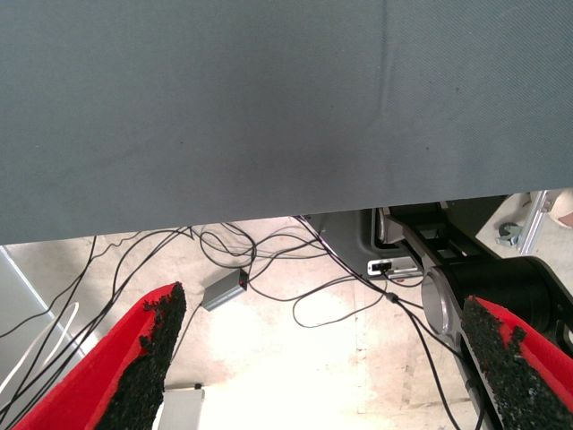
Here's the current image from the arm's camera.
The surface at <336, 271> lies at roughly 4.9 ft from the camera.
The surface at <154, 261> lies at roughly 4.7 ft from the camera.
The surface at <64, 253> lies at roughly 4.5 ft from the camera.
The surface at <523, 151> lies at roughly 0.8 ft from the camera.
